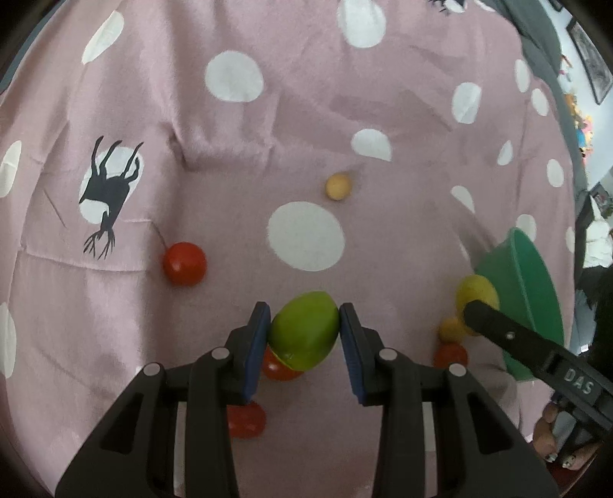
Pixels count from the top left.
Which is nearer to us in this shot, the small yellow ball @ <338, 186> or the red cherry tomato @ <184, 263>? Going with the red cherry tomato.
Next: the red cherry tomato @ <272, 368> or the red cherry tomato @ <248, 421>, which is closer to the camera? The red cherry tomato @ <248, 421> is nearer.
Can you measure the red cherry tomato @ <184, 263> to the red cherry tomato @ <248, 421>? About 9.9 cm apart.
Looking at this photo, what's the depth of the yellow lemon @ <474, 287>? Looks like 13.2 cm.
